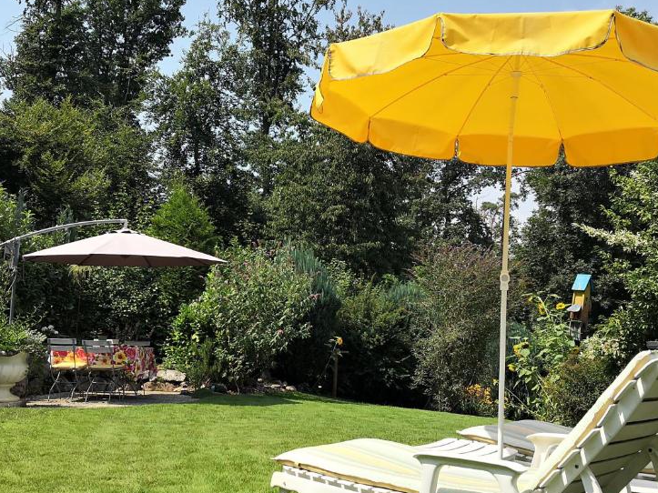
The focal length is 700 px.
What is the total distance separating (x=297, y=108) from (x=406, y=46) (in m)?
23.9

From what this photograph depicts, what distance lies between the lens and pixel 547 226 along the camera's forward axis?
77.1 feet

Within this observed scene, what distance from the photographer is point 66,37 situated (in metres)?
26.5

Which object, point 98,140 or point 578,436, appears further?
point 98,140

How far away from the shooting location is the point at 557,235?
23.2 metres

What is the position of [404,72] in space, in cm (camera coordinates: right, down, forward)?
(46, -107, 437)

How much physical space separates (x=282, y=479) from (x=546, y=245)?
21.0 m

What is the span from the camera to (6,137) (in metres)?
18.1

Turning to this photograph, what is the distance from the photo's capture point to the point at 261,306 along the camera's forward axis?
1122 cm

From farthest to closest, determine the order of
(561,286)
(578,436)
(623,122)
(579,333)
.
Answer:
(561,286), (579,333), (623,122), (578,436)

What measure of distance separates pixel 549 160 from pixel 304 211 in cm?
1704

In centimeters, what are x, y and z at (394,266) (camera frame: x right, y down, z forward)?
(213, 65, 2298)

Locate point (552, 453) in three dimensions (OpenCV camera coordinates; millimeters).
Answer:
(987, 915, 3096)

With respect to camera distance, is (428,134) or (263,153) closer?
(428,134)

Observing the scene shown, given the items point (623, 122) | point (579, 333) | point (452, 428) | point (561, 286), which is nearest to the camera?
point (623, 122)

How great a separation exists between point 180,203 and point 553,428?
12696 mm

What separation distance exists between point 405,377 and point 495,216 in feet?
66.5

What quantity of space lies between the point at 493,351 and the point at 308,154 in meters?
11.1

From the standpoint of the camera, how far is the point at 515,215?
2990 cm

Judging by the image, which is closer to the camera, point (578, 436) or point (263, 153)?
point (578, 436)

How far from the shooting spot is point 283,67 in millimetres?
28654

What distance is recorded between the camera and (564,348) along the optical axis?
9.74m

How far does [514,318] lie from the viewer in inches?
627
